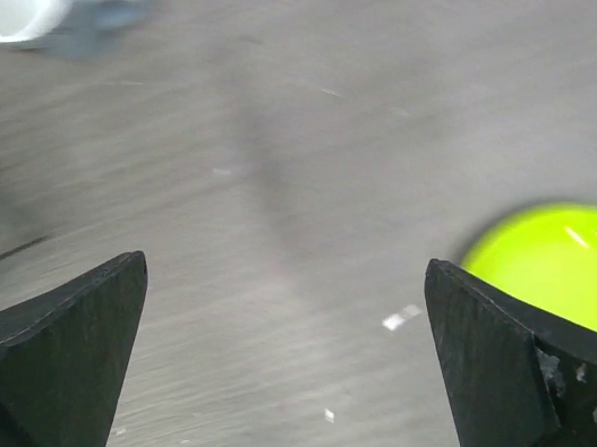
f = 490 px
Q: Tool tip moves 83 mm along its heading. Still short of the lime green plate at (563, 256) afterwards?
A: yes
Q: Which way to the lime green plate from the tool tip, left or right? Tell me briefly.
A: Looks like right.
